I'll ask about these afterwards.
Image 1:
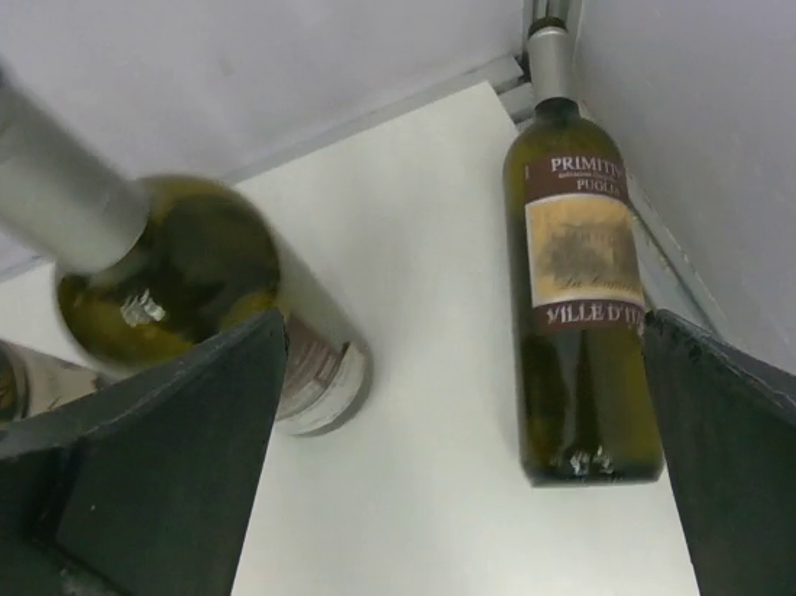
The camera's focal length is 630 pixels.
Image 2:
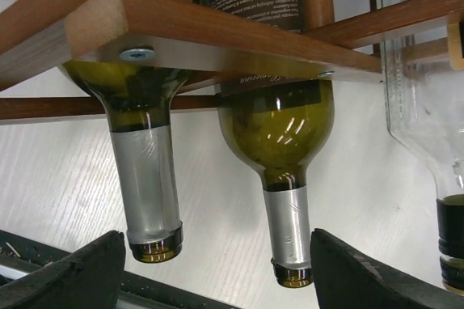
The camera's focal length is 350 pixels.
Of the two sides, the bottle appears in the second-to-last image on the right.
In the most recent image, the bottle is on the left.
